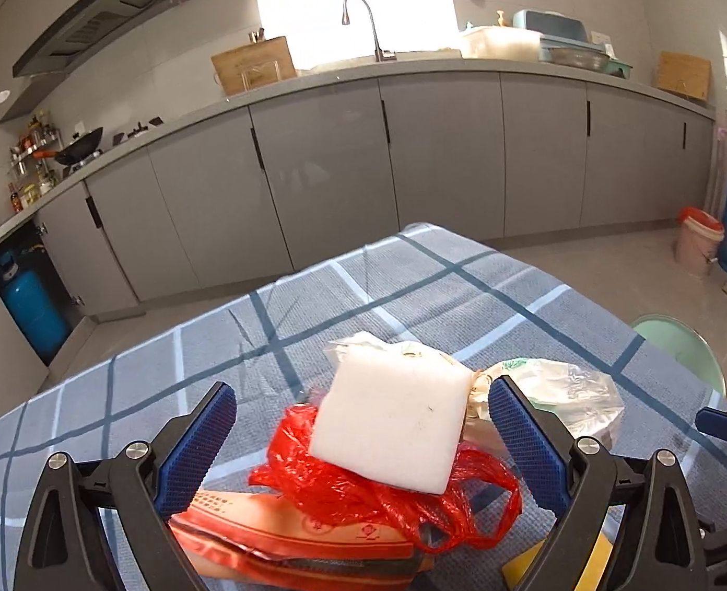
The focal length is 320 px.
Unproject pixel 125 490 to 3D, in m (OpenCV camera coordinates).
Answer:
(-0.053, 0.044, 0.047)

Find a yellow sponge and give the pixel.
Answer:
(516, 568)

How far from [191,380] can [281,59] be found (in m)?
1.416

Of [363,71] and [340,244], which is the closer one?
[363,71]

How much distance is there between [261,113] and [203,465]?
107.3cm

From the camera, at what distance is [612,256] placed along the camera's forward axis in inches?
43.96

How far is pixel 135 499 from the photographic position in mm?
46

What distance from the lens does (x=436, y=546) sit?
10.6cm

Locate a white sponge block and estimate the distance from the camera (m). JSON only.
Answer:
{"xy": [392, 420], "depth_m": 0.118}

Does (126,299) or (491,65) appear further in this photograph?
(126,299)

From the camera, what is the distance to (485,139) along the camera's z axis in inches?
38.44

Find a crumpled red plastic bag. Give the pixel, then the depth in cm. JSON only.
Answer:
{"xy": [379, 496], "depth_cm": 12.2}

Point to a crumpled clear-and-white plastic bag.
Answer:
[567,402]

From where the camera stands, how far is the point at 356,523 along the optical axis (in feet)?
0.413

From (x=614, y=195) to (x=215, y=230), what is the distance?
1.724 metres

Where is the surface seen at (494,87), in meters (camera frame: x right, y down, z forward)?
(0.446, -0.702, 0.862)

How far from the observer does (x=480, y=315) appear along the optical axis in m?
0.289

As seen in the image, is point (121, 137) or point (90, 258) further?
point (90, 258)

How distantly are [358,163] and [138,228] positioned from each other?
92.4 cm

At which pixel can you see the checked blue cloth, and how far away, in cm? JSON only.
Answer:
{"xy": [415, 289], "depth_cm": 33.9}

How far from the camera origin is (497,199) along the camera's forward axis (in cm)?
111.3

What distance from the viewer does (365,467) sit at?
0.358 ft

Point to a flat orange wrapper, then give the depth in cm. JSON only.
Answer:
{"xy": [301, 543], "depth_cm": 11.9}
